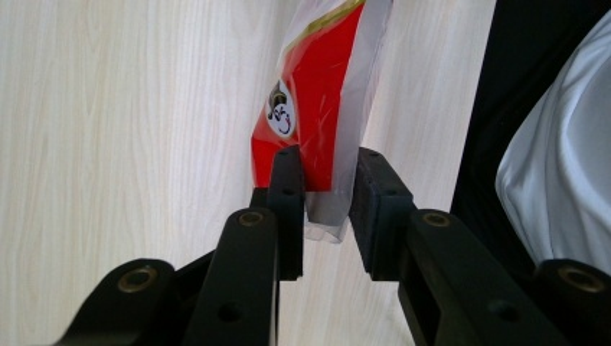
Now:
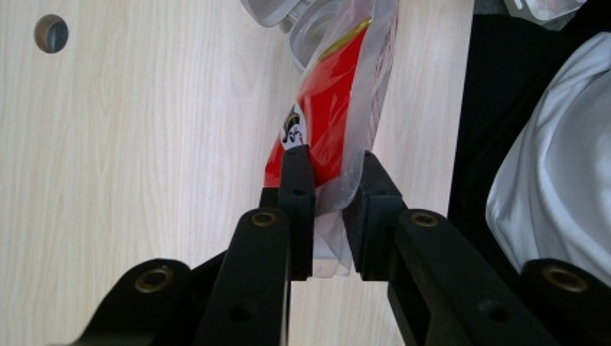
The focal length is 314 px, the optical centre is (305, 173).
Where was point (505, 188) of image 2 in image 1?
[519, 154]
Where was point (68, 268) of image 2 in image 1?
[53, 215]
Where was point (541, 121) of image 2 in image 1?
[567, 82]
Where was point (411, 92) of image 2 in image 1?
[429, 42]
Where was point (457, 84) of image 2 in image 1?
[481, 34]
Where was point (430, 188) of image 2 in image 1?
[440, 148]
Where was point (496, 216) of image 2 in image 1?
[506, 185]
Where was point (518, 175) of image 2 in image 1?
[535, 140]
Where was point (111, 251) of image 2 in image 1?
[98, 199]
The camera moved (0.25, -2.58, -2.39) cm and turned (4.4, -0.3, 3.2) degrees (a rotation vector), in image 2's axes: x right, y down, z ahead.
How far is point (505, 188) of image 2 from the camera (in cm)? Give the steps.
Same point in image 1: (519, 154)
Lens distortion: small
Without the rotation = (519, 154) rotated by (-4.4, 0.3, -3.2) degrees = (520, 166)
Shift in y = 166 - 188 = -22 px
Pixels from centre = 166 - 173 = -7 px
Depth = (focal length * move down - pixels from centre * move ahead) / shift = (314 * (-2.58) - (-7) * (-2.39)) / (-22) = (-810.12 - 16.73) / (-22) = -826.85 / (-22) = 37.6 cm
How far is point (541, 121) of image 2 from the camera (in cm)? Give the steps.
Same point in image 1: (567, 82)
Lens distortion: small
Without the rotation = (567, 82) rotated by (-4.4, 0.3, -3.2) degrees = (560, 93)
Shift in y = 93 - 121 = -28 px
Pixels from centre = 93 - 173 = -80 px
Depth = (focal length * move down - pixels from centre * move ahead) / shift = (314 * (-2.58) - (-80) * (-2.39)) / (-28) = (-810.12 - 191.2) / (-28) = -1001.32 / (-28) = 35.8 cm
